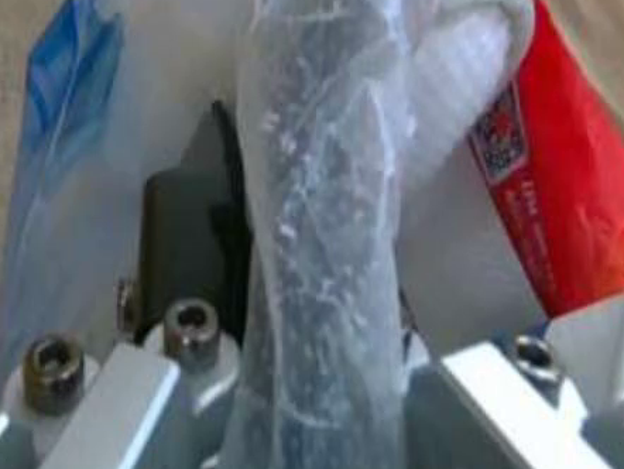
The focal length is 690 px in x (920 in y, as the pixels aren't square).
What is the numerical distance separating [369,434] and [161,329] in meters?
0.03

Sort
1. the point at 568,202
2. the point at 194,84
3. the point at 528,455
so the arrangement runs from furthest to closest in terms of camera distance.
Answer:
the point at 568,202 → the point at 194,84 → the point at 528,455

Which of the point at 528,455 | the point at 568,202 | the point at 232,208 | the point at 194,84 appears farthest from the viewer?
the point at 568,202

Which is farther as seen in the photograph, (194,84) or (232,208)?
(194,84)

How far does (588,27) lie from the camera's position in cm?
10.4

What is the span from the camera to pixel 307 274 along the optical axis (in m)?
0.09

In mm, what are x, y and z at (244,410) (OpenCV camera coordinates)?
(-10, 18, 97)

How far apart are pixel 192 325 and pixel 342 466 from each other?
0.087 ft

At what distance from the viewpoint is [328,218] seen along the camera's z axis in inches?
3.71

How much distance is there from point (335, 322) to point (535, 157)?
10.0 centimetres

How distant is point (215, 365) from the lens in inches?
3.94

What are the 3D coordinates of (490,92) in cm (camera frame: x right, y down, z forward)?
(4.0, -2.5, 17.0)

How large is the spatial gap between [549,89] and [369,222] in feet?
0.32

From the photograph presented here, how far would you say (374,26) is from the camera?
0.322 ft

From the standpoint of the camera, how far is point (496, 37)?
164mm

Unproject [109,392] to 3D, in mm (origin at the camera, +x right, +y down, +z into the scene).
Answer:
(-26, 15, 86)

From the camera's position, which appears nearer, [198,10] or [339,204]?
[339,204]

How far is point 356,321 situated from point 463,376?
14 mm

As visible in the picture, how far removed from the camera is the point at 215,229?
0.373ft

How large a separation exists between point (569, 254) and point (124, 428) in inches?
4.95

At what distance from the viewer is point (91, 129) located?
0.489 feet

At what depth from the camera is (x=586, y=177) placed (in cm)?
17.4
